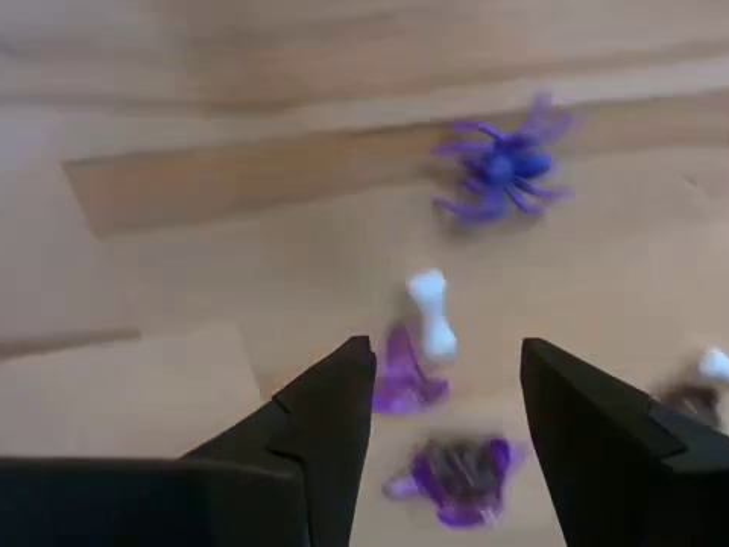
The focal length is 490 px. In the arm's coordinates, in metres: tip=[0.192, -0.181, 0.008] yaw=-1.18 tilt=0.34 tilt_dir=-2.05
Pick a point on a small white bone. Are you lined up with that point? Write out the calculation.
Small white bone: at (430, 310)
Going straight down, the gripper lands at: (432, 312)
Gap right in the image ≈ -0.001 m
Gap up in the image ≈ 0.001 m
Image right, in the arm's axes = (cos(yaw), sin(yaw)) = (cos(-1.18), sin(-1.18)) = (0.381, -0.925)
Image up, in the arm's axes = (-sin(yaw), cos(yaw)) = (0.925, 0.381)
Move = gap right × image right + gap up × image up = -0.001 × (0.381, -0.925) + 0.001 × (0.925, 0.381) = (0.001, 0.001) m
New position = tip + move = (0.192, -0.181) + (0.001, 0.001) = (0.193, -0.180) m
Length of the move = √(0.001² + 0.001²) = 0.001 m
Lined up (within 0.02 m)? 0.001 < 0.02, so yes
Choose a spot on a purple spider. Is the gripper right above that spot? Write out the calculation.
Purple spider: at (501, 161)
Going straight down, the gripper lands at: (432, 312)
Gap right in the image ≈ 0.015 m
Gap up in the image ≈ 0.038 m
Image right, in the arm's axes = (cos(yaw), sin(yaw)) = (cos(-1.18), sin(-1.18)) = (0.381, -0.925)
Image up, in the arm's axes = (-sin(yaw), cos(yaw)) = (0.925, 0.381)
Move = gap right × image right + gap up × image up = 0.015 × (0.381, -0.925) + 0.038 × (0.925, 0.381) = (0.041, 0.001) m
New position = tip + move = (0.192, -0.181) + (0.041, 0.001) = (0.233, -0.180) m
Length of the move = √(0.041² + 0.001²) = 0.041 m
Lined up (within 0.02 m)? 0.041 ≥ 0.02, so no
